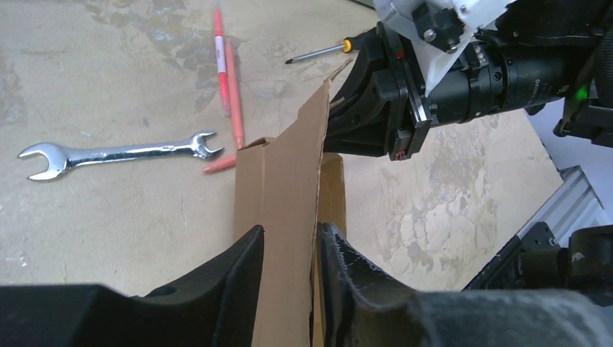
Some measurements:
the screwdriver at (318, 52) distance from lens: 42.9 cm
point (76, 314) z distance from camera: 3.6 cm
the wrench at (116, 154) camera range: 29.9 cm
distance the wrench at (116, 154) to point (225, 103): 12.3 cm
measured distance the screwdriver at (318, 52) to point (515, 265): 43.9 cm
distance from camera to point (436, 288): 41.7 cm
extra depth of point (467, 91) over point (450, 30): 6.7 cm
